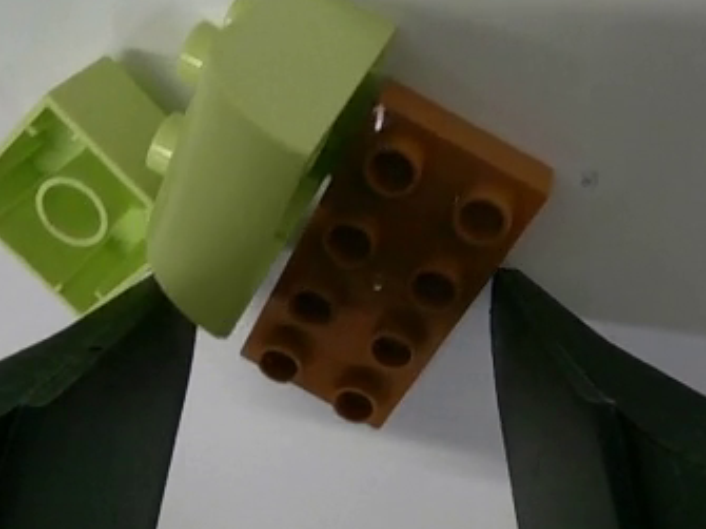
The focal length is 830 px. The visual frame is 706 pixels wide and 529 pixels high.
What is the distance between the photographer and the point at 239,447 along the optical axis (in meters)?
0.19

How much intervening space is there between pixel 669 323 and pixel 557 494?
0.199ft

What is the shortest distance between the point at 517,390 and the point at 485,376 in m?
0.04

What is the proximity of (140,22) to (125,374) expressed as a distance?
0.06 m

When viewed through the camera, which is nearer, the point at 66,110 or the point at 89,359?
the point at 89,359

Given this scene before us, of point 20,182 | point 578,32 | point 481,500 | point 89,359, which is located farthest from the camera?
point 481,500

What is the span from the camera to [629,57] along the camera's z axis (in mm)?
121

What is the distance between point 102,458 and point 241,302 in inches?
0.98

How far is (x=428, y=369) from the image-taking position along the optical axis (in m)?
0.17

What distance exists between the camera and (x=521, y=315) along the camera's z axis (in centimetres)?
11.9

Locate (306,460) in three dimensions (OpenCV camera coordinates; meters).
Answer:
(-0.010, 0.043, 0.189)

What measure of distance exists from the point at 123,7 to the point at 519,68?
0.07m

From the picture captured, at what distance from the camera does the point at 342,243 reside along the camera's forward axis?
14.0cm

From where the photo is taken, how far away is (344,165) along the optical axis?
13.2 centimetres

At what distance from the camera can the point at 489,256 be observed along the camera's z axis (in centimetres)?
13.5

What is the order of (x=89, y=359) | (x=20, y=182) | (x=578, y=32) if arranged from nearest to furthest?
(x=89, y=359) < (x=578, y=32) < (x=20, y=182)

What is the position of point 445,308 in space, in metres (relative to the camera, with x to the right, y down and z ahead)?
(0.016, 0.007, 0.140)

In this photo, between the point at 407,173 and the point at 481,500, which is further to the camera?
the point at 481,500

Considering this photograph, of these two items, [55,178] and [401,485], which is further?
[401,485]

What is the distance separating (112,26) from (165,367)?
60 millimetres

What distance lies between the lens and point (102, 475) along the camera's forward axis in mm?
103

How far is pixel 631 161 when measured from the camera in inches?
5.12

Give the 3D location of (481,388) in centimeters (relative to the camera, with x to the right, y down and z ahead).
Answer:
(2.5, 2.4, 16.4)
